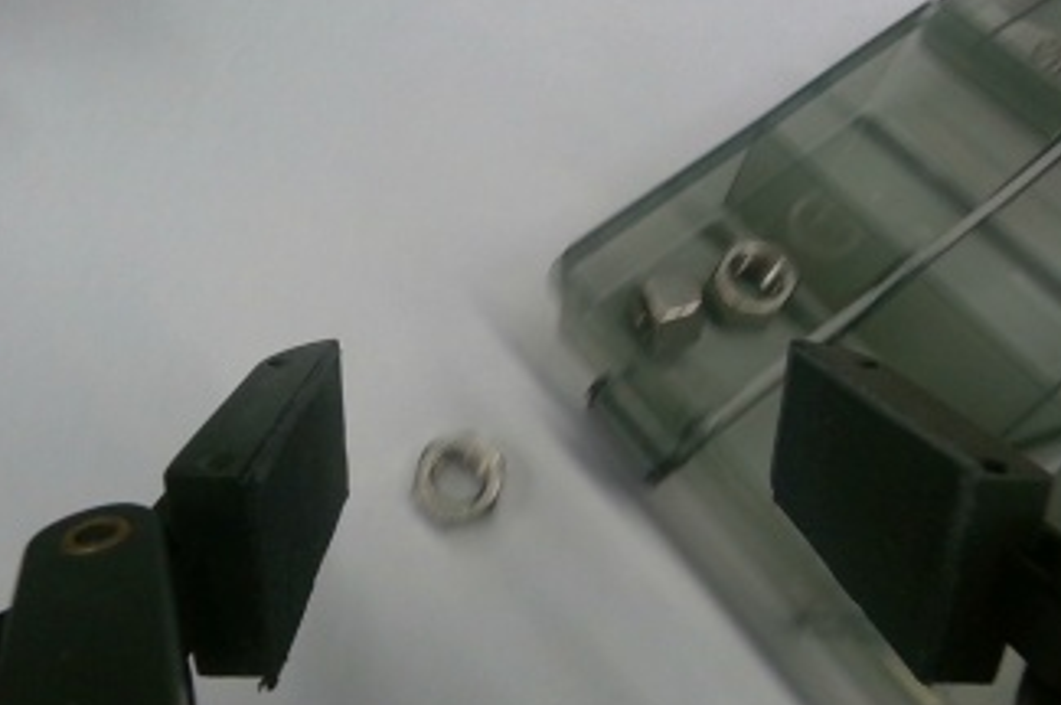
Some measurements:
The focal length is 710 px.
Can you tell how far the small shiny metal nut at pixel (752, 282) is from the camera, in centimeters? 19.1 cm.
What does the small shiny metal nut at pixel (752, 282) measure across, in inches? Just about 0.9 in.
